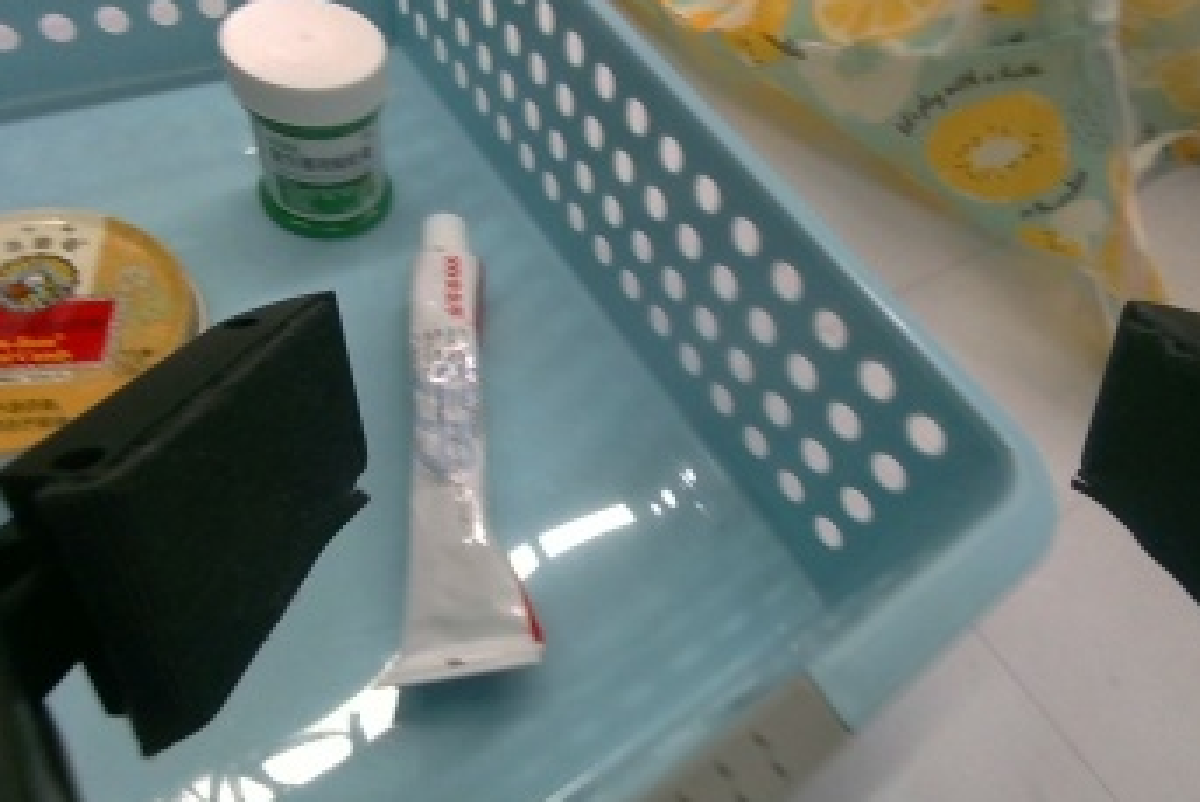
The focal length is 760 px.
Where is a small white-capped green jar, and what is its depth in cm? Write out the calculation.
Pixel: (302, 47)
Edge pixels: (256, 129), (381, 97)
Size in the image = sqrt((381 - 256)**2 + (129 - 97)**2) = 129 px
Actual size ~ 3.4 cm
Distance from the camera = focal length * actual size / size in the image = 760 * 3.4 / 129 = 20.0 cm
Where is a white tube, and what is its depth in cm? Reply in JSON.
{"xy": [474, 632], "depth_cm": 16.2}
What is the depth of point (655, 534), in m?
0.200
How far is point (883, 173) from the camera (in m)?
0.310
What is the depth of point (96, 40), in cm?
23.8
